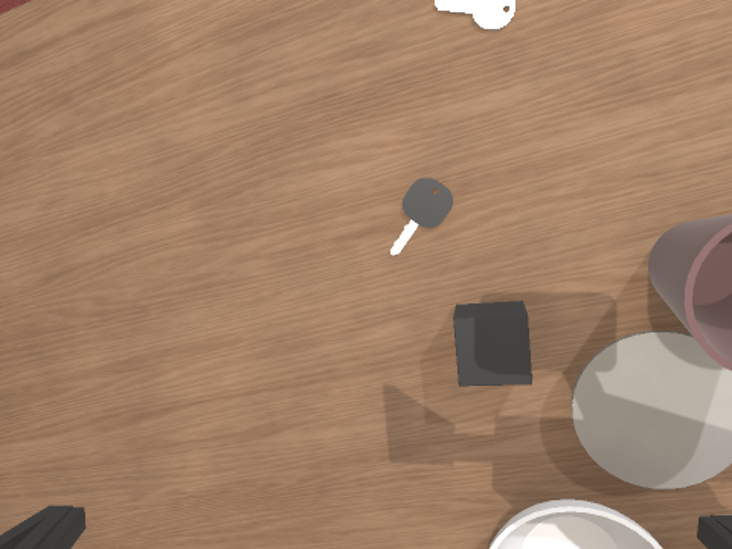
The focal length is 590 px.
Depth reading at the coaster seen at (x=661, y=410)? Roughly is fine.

351 mm.

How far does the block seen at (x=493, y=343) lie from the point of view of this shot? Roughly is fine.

Its depth is about 328 mm.

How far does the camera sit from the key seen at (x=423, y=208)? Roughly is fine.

Close to 360 mm.

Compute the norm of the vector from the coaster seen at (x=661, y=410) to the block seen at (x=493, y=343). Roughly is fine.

The distance is about 110 mm.

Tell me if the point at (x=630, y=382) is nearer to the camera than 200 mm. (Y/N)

N

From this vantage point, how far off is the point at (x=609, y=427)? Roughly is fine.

The depth is 358 mm.

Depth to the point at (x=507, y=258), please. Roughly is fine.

It's about 359 mm away.

